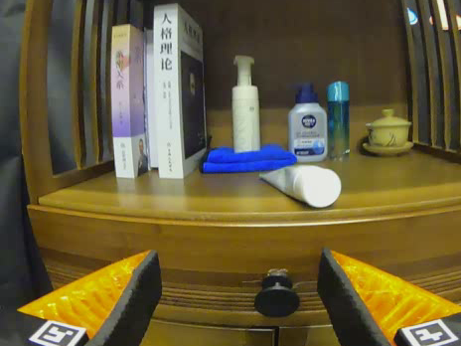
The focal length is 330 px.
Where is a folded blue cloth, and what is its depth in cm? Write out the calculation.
Pixel: (245, 158)
Opposite edges: (203, 161), (296, 158)
Size in the image = √((296 - 203)² + (161 - 158)²) = 93 px
Real size ≈ 13.3 cm
Distance from the camera = focal length × real size / size in the image = 330 × 13.3 / 93 = 47.2 cm
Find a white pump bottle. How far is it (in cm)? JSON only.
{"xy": [245, 106], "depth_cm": 51.6}
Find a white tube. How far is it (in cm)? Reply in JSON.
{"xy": [304, 185], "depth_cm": 27.8}
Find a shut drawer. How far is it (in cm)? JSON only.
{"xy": [199, 267], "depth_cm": 26.1}
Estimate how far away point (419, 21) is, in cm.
50.5
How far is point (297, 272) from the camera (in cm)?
25.4
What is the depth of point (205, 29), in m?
0.628
